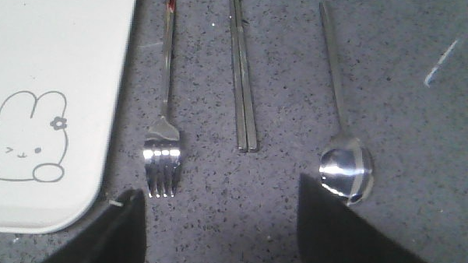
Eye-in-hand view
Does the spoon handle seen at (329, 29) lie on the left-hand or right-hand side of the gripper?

right

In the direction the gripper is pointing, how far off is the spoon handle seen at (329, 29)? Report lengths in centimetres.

23.5 centimetres

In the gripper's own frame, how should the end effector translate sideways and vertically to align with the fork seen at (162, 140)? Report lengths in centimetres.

left: 4.2 centimetres, down: 4.4 centimetres

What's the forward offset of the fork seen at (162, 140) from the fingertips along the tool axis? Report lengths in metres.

0.148 metres

